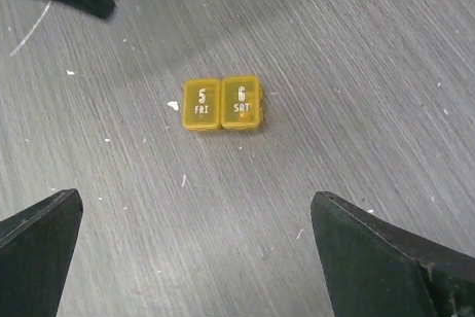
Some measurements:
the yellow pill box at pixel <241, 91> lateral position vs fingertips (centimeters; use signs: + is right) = 3.2
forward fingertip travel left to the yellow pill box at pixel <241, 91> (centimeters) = 14.5
